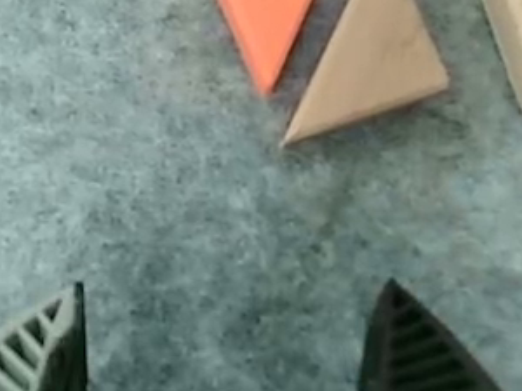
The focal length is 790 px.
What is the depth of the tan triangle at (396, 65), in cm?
14.0
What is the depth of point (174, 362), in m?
0.134
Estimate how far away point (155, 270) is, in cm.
13.8
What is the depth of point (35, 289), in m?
0.136
